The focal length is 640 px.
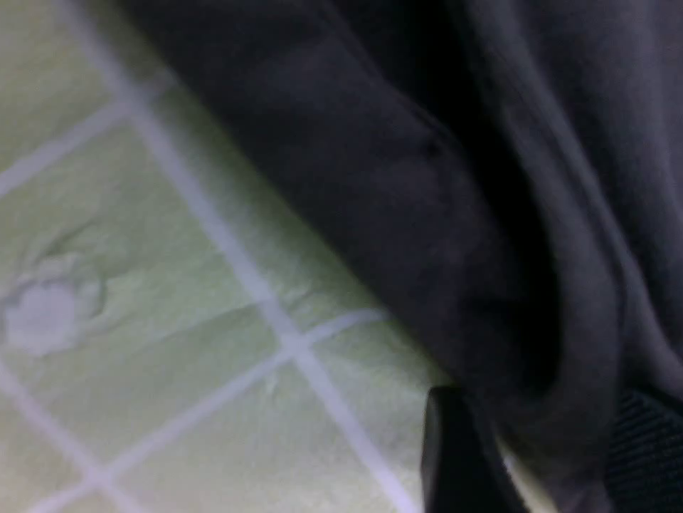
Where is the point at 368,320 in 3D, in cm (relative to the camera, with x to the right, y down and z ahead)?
(0.5, 1.2, 11.6)

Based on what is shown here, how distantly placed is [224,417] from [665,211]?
8.8 cm

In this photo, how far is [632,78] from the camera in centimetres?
11.1

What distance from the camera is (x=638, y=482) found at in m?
0.104

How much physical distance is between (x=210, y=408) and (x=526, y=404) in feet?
0.189

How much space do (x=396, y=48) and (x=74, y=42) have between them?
49mm

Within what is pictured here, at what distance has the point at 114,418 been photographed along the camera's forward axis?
11.1cm

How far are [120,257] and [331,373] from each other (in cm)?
4.3

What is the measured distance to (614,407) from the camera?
0.122m

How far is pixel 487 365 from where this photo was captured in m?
0.120

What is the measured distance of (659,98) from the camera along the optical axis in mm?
116

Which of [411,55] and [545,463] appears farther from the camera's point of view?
[545,463]

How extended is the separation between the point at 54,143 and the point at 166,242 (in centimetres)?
2.2

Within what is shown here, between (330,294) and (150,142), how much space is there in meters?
0.039

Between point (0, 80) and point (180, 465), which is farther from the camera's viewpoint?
point (180, 465)

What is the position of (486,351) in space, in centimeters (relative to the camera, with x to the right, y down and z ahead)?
(2.7, 1.7, 12.0)

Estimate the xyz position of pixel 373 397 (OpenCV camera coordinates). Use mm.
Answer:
(6, 27, 122)

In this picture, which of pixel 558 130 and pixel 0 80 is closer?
pixel 0 80

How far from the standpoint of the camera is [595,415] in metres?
0.122

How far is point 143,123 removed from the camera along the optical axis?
0.096 meters

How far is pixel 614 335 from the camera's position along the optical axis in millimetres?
119
